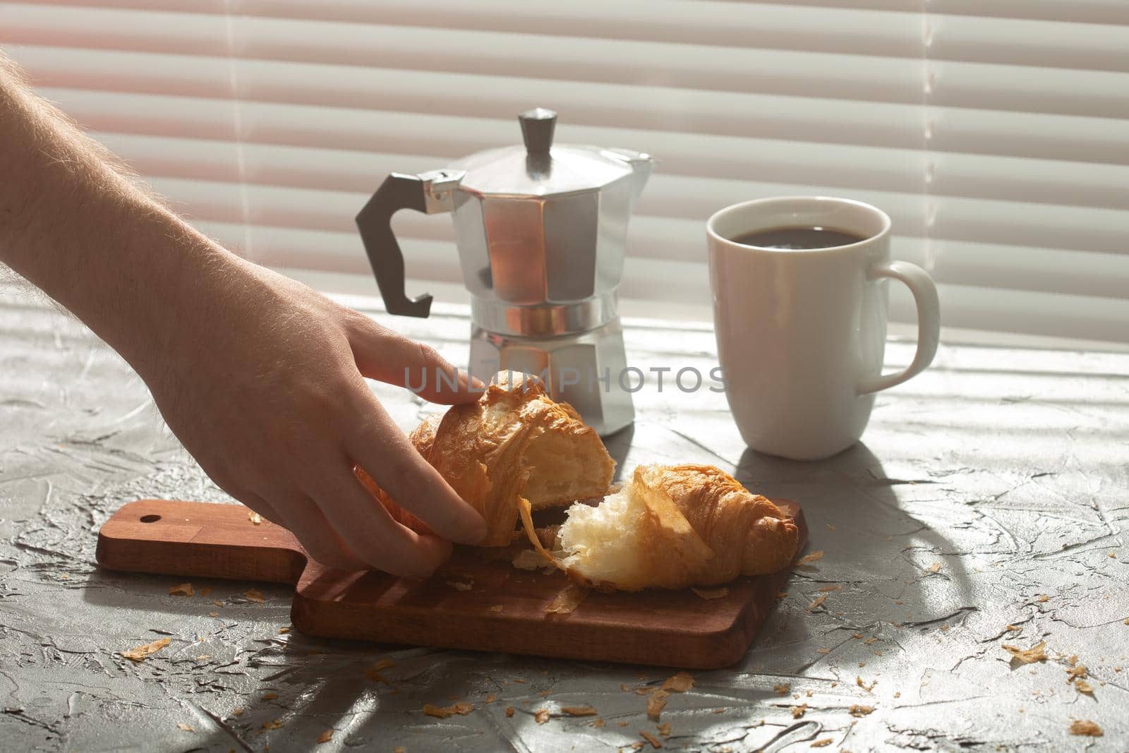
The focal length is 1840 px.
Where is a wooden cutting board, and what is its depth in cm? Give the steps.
Position in the image: (442, 600)
Edge pixels: (103, 544), (752, 640)
Apparent span = √((752 - 103)² + (640 - 544)²) = 656 px
Actual span ≈ 24.5 cm
Depth = focal length · actual span / apparent span = 1840 · 24.5 / 656 = 68.7 cm
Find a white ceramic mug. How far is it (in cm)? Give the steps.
Position in the image: (808, 323)
Edge pixels: (808, 197), (808, 459)
Apparent span = 459 - 197 = 262 px
Actual span ≈ 11.1 cm
Depth = focal length · actual span / apparent span = 1840 · 11.1 / 262 = 78.0 cm
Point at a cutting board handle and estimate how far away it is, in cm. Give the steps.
Position in the image: (197, 542)
Edge pixels: (99, 531), (304, 553)
Apparent span = √((304 - 99)² + (553 - 531)²) = 206 px
Actual span ≈ 8.3 cm
Depth = focal length · actual span / apparent span = 1840 · 8.3 / 206 = 74.1 cm
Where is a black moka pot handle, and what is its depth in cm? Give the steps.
Position in the image: (385, 238)
Edge pixels: (385, 307), (415, 175)
Apparent span = √((415 - 385)² + (307 - 175)²) = 135 px
Actual span ≈ 6.1 cm
Depth = focal length · actual span / apparent span = 1840 · 6.1 / 135 = 83.1 cm
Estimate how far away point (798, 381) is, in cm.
78.5
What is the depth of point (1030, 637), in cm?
66.7
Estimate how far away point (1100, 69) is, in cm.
92.9
